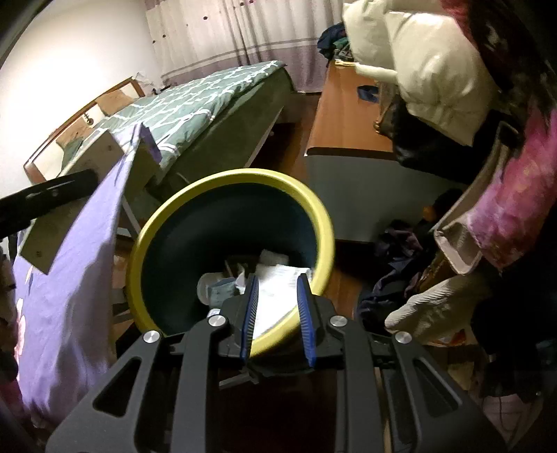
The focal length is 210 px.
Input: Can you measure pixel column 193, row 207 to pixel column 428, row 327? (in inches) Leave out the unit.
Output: 17.2
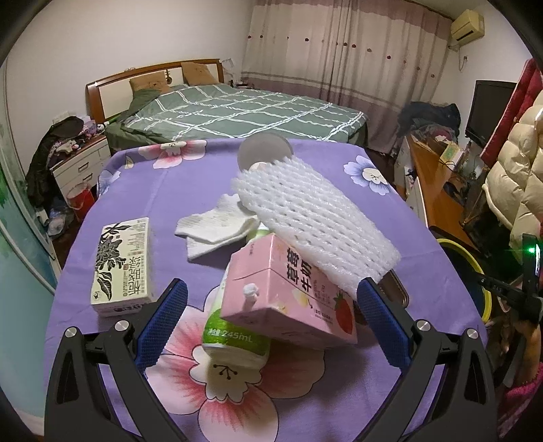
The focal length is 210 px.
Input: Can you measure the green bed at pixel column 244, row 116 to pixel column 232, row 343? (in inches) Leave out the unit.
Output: 56.6
